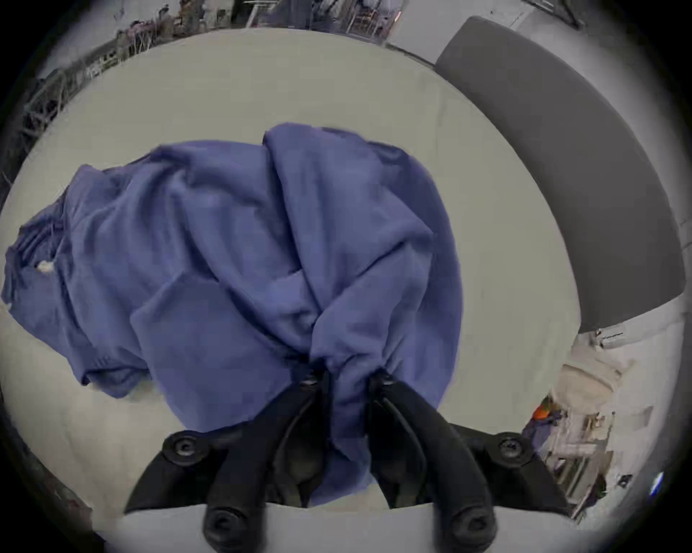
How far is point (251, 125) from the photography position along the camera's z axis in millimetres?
153

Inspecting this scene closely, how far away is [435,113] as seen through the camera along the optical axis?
298 millimetres

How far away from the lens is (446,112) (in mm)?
327

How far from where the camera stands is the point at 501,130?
0.529m
